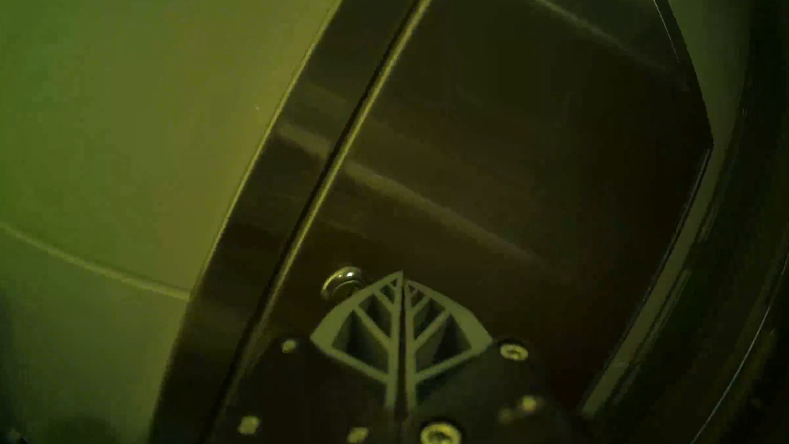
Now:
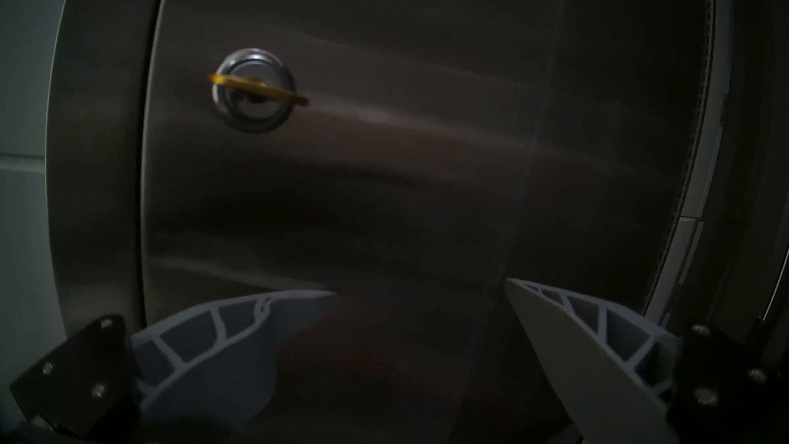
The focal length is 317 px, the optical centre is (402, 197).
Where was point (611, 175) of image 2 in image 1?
[556, 334]
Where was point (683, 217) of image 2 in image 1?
[619, 359]
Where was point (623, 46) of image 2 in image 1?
[589, 248]
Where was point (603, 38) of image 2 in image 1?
[574, 245]
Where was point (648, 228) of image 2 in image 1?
[581, 369]
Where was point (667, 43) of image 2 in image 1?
[631, 237]
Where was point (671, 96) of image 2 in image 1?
[625, 275]
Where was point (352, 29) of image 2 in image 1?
[406, 252]
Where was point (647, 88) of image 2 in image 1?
[603, 273]
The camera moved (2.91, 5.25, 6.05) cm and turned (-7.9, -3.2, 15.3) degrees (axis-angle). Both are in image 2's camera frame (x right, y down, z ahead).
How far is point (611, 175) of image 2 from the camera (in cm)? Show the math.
In image 1: (556, 334)
Lens distortion: too large to triangulate
Depth ≈ 18.5 cm
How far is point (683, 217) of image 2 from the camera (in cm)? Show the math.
In image 1: (619, 359)
Lens distortion: too large to triangulate
Depth ≈ 31.1 cm
